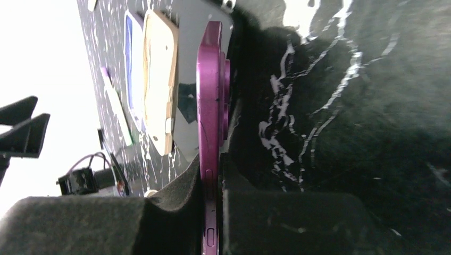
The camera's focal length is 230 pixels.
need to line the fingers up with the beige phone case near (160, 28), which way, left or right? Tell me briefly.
Left!

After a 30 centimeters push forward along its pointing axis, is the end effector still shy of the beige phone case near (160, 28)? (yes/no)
no

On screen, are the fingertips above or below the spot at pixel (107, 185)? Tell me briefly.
The fingertips appear above the spot at pixel (107, 185) in the shot.

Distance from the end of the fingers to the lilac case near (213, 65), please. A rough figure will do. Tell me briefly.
Approximately 8 centimeters.

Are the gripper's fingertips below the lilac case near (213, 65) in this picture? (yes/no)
Yes.

